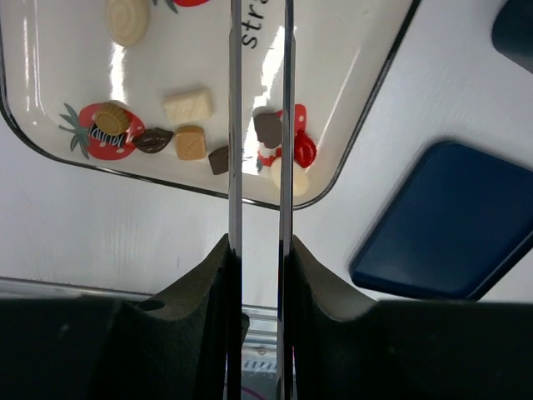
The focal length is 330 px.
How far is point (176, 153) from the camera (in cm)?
26.6
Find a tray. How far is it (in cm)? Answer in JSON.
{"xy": [65, 66], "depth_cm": 23.3}
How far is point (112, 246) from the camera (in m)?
0.326
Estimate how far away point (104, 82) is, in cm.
24.1
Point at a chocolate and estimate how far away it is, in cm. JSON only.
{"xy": [267, 122], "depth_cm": 25.4}
